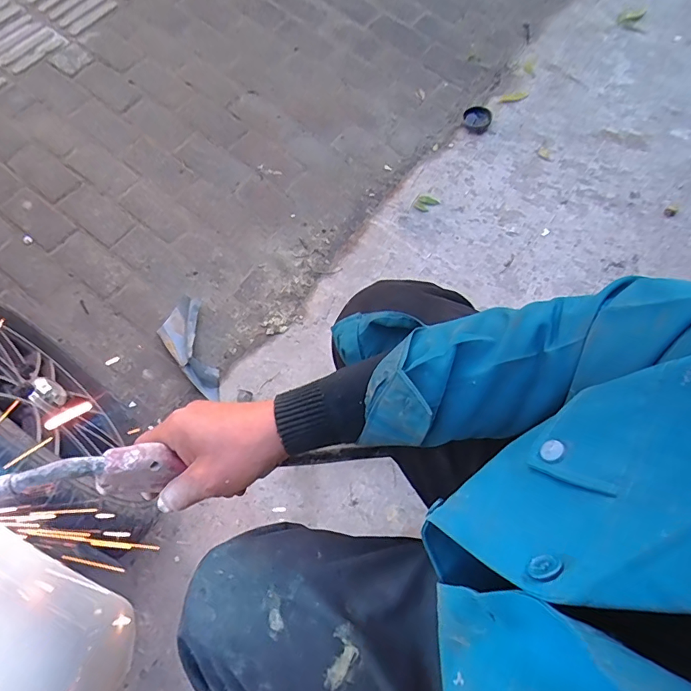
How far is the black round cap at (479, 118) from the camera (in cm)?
120.0
